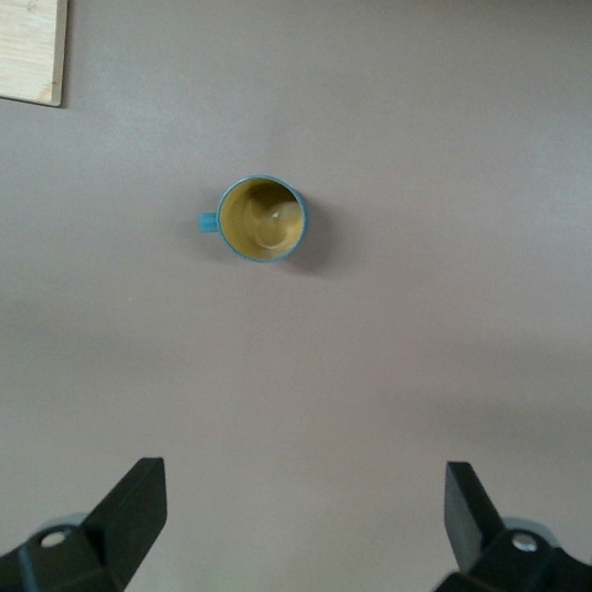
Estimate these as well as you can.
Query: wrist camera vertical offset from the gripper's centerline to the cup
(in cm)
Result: Up: 10.5 centimeters.
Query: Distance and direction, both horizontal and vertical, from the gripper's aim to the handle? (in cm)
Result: Left: 12.6 centimeters, then up: 10.0 centimeters.
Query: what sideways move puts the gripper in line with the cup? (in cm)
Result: Left: 7.8 centimeters.
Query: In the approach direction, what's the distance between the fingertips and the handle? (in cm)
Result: About 35.2 centimeters.
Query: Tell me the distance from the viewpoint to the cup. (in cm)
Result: About 54.0 centimeters.
